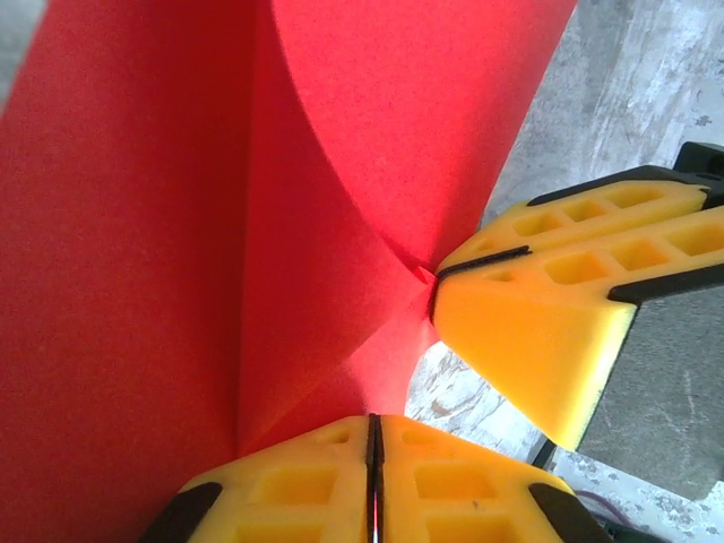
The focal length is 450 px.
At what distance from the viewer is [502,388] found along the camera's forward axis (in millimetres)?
95

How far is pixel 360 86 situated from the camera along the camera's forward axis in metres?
0.064

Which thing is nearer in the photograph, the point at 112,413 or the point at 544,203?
the point at 112,413

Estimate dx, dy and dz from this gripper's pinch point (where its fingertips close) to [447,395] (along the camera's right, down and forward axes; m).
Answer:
(0.025, 0.005, 0.052)

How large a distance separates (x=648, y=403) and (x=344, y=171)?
0.071m

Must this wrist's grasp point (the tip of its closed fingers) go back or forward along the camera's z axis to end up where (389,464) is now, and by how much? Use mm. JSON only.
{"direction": "back", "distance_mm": 24}

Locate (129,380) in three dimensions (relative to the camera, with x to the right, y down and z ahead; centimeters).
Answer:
(-2.7, 1.2, 5.0)

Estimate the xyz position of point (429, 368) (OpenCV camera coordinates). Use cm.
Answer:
(1.7, 2.7, 12.4)

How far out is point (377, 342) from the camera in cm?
9.1

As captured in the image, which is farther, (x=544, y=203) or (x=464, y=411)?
(x=464, y=411)

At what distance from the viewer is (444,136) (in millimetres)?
87

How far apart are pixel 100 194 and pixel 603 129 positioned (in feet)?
0.664

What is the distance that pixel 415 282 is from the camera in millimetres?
95

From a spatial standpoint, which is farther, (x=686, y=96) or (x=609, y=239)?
(x=686, y=96)

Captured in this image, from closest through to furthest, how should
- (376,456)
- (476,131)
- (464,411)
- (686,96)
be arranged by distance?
1. (376,456)
2. (476,131)
3. (464,411)
4. (686,96)

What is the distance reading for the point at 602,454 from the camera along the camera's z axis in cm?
9.0

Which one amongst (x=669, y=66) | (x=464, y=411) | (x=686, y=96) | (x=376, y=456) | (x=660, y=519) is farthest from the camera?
(x=660, y=519)

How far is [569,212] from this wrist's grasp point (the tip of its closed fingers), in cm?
7.2

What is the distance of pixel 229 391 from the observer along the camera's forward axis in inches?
2.49

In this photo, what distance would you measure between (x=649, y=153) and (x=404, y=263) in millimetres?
327

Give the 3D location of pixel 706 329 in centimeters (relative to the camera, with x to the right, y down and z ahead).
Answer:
(5.8, 1.0, 7.5)

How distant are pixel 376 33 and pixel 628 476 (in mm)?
779

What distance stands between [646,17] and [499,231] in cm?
14.4

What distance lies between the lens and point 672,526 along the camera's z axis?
0.640 m

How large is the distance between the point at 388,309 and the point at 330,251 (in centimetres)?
2.4

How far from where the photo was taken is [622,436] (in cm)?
8.7

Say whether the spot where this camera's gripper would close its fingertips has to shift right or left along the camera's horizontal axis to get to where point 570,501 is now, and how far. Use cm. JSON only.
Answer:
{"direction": "right", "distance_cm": 2.6}
